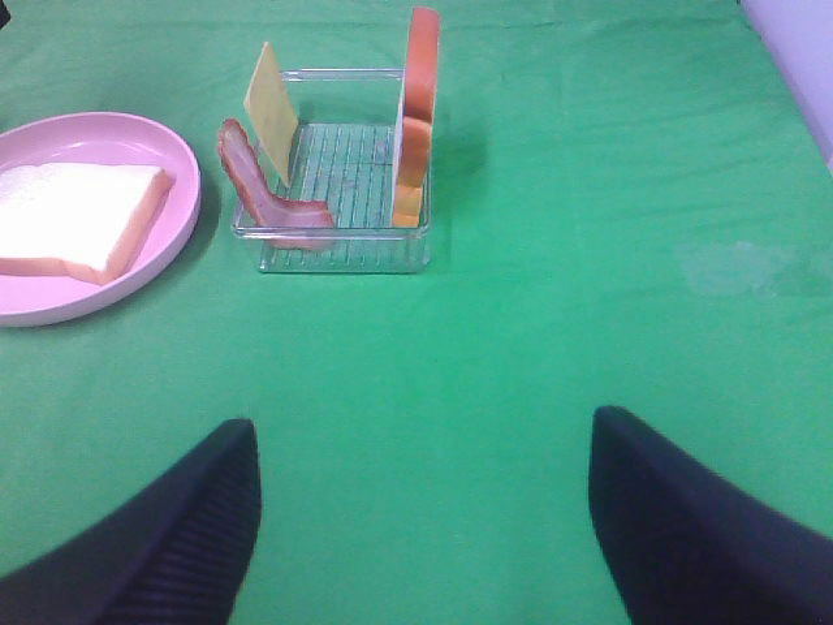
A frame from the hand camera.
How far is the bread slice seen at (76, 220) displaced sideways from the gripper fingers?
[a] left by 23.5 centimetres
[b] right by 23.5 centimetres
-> [a]
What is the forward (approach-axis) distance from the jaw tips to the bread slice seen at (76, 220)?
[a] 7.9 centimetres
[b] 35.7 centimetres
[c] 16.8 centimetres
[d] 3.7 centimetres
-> [b]
